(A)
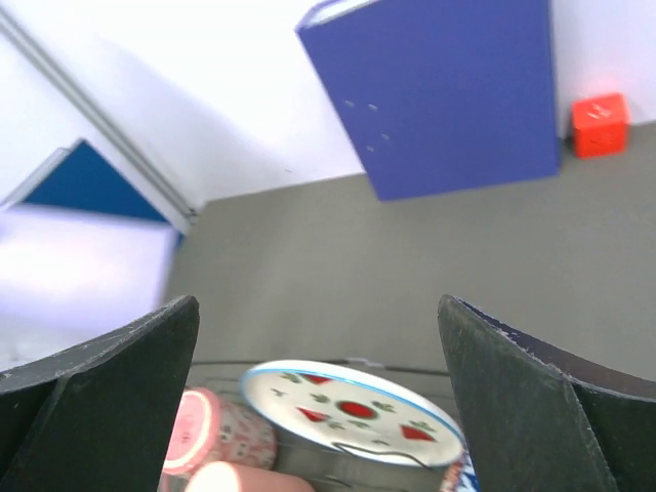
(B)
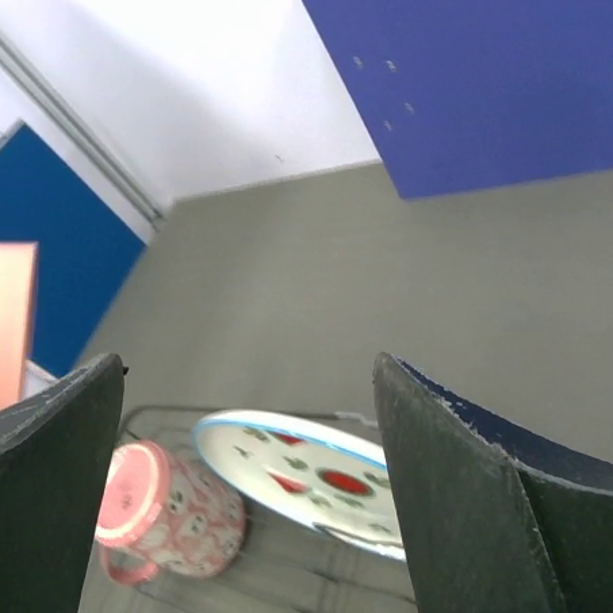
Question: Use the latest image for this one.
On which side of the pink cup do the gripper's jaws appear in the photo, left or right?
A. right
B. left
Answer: A

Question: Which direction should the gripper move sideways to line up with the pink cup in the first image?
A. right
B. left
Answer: B

